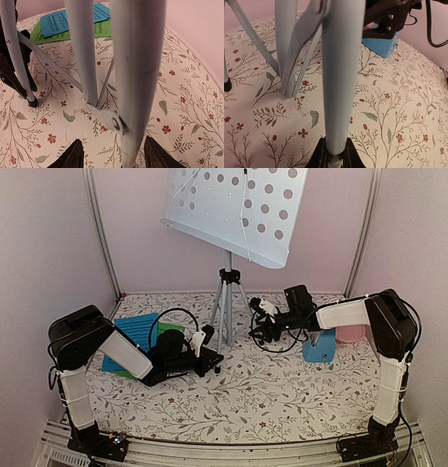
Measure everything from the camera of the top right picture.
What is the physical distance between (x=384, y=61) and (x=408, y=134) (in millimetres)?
207

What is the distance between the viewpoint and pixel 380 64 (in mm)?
297

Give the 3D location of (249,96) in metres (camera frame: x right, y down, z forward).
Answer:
(-0.135, 0.023, 0.155)

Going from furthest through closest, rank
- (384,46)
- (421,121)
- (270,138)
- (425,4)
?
(425,4), (384,46), (421,121), (270,138)

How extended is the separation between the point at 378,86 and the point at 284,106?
7.29 inches

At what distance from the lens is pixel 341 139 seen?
2.42 inches

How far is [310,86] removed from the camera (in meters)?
0.20

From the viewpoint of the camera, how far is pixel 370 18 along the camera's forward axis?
119 mm

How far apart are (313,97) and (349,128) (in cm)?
7.3

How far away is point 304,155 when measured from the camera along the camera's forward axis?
124 millimetres

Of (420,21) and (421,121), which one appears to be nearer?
(421,121)

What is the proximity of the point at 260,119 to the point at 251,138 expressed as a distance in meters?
0.03

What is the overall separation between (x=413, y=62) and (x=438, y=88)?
135 mm

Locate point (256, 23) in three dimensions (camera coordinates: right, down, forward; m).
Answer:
(-0.281, -0.211, 0.325)

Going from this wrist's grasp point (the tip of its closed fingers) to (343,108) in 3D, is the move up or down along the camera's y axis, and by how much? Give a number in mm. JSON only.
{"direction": "up", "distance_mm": 41}

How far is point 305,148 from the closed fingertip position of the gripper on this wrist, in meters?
0.06

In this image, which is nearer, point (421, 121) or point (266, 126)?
point (266, 126)

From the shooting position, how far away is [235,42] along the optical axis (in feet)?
0.77

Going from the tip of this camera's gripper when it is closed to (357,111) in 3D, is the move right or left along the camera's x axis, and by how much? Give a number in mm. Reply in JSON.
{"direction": "right", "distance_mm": 36}

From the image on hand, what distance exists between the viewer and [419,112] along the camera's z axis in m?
0.21

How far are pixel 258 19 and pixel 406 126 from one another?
1.850 feet

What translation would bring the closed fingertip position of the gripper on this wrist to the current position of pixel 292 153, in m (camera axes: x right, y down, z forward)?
(-0.052, 0.035, 0.029)

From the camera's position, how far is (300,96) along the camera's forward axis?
180 mm

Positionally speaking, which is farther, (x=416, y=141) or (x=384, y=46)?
(x=384, y=46)

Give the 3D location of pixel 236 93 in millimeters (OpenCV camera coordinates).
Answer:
(-164, 18, 151)

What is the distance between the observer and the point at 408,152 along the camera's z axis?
5.81 inches

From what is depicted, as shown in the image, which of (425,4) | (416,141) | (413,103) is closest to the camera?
(416,141)
